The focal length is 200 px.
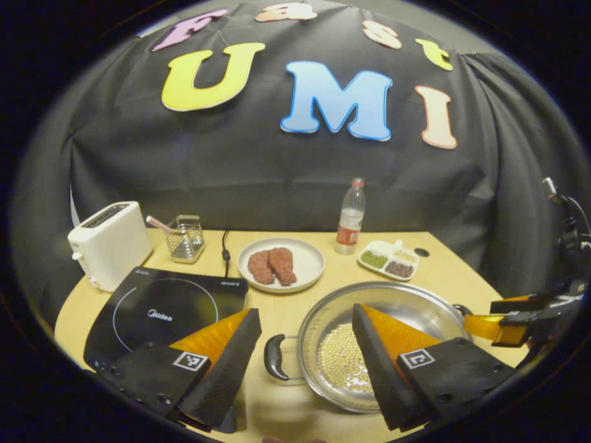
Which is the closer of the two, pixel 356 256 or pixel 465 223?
pixel 356 256

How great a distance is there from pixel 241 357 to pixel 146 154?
0.714m

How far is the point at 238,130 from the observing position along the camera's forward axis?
20.23 inches

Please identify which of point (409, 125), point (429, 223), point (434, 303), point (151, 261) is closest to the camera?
point (434, 303)

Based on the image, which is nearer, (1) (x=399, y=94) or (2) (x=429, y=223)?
(1) (x=399, y=94)

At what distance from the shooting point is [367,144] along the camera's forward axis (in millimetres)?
538

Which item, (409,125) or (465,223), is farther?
(465,223)

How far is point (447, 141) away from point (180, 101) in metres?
0.943

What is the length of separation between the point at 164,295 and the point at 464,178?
106.4 cm

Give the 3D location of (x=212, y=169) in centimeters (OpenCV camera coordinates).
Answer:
(-26.2, -18.5, 55.8)

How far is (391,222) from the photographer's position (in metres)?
0.667

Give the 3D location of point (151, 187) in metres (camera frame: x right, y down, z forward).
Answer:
(-0.509, -0.138, 0.549)

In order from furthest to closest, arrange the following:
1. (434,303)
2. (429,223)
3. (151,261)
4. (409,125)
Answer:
(429,223) → (409,125) → (151,261) → (434,303)

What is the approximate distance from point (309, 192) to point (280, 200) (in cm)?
9.9

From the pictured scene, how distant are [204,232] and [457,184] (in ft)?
3.298

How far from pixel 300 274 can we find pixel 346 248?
0.159 metres

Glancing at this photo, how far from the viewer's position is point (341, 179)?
0.592m

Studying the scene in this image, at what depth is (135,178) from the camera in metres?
0.521

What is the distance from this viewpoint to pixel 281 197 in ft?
2.027

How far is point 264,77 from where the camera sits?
436 millimetres

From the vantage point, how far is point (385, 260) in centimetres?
48.7

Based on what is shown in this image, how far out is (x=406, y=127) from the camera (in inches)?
20.03

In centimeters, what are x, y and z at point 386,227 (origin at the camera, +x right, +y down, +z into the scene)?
(33.7, 2.4, 67.6)
